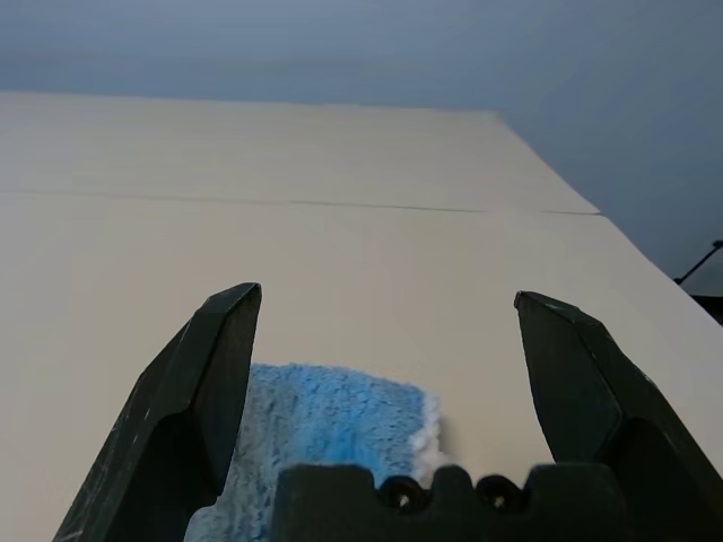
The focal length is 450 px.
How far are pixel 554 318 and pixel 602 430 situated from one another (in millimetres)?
29

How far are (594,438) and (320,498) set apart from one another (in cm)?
5.7

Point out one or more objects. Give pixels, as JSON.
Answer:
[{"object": "rag", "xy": [328, 425]}]

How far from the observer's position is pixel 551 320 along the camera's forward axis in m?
0.106

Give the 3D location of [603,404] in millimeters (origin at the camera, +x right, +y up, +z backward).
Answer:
(46, -25, -82)

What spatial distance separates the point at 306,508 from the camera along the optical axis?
0.183 ft

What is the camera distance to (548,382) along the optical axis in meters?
0.104

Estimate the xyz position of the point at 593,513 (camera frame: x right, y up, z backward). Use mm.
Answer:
(32, -32, -59)

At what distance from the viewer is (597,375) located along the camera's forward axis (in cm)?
8.6

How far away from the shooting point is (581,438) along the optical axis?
8.9cm

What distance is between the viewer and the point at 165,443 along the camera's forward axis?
0.073 metres

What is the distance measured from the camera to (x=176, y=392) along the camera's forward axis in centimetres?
7.7

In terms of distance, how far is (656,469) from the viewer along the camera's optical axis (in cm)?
7.4
